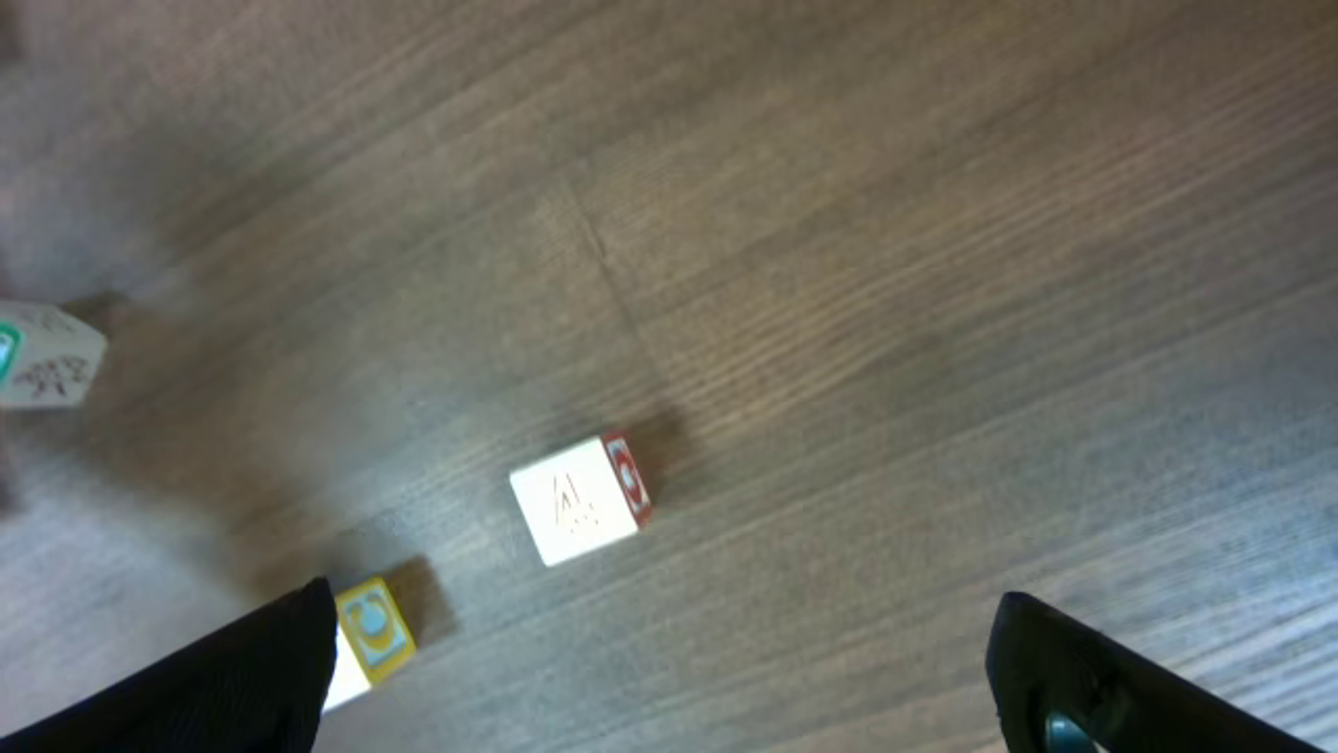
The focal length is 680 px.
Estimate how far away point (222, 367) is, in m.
0.248
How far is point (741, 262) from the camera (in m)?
0.217
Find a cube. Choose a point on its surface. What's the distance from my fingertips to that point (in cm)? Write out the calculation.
Where the fingertips would meet: at (661, 623), depth ≈ 9.5 cm
Cube: at (582, 498), depth ≈ 19.5 cm
Ahead = object depth − fingertip depth = 19.5 − 9.5 = 10.0 cm
Right of the fingertips ≈ -2.3 cm
Down from the fingertips ≈ 0.1 cm
Distance = √(ahead² + right² + down²) = √(10.0² + (-2.3)² + 0.1²) = 10.3 cm
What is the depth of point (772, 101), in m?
0.216
